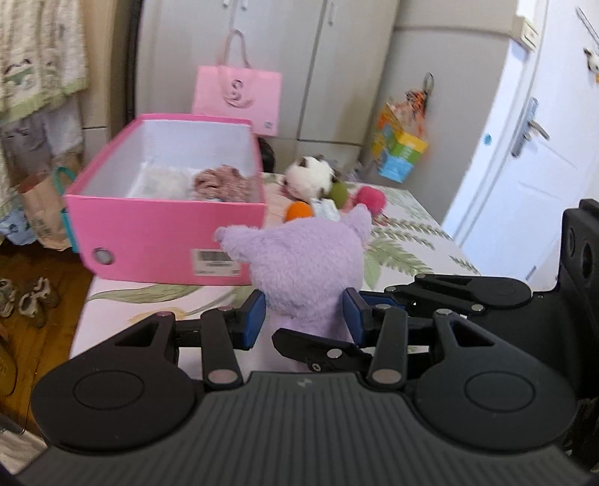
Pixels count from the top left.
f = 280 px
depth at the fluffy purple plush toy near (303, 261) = 15.6 cm
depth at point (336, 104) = 114.9 cm
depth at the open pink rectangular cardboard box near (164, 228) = 23.4 cm
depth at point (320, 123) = 118.8 cm
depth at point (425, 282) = 17.9 cm
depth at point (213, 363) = 6.4 cm
